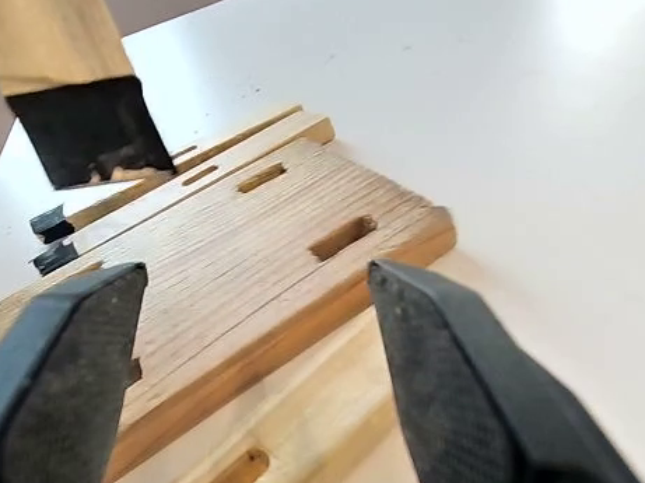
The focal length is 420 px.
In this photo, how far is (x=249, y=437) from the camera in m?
0.14

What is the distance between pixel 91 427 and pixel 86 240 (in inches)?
8.98

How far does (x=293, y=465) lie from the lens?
0.13m

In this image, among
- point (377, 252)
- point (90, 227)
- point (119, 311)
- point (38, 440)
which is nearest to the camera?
point (38, 440)

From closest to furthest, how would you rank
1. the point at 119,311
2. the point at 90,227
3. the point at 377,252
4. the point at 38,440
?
the point at 38,440, the point at 119,311, the point at 377,252, the point at 90,227

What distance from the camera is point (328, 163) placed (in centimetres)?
27.1

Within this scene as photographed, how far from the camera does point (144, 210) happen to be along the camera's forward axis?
0.909 feet

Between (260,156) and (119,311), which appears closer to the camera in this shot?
(119,311)

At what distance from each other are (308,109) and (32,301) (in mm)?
344

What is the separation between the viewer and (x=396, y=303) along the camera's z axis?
0.09 metres

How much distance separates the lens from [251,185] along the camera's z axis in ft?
0.91

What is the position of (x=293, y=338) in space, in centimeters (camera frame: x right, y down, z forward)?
(-1.3, 4.2, 18.2)

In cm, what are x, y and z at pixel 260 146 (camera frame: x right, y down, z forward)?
(-4.6, -7.0, 31.0)

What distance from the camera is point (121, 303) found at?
0.277ft

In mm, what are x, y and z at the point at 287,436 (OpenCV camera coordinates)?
(-12, 66, 142)

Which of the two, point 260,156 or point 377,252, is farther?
point 260,156

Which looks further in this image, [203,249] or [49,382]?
[203,249]

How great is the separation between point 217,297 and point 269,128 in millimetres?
175

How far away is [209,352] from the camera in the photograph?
0.18m

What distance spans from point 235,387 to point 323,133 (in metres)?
0.21

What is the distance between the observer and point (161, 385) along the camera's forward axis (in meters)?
0.17

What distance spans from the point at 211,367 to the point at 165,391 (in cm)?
2.1

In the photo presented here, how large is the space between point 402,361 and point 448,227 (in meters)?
0.14
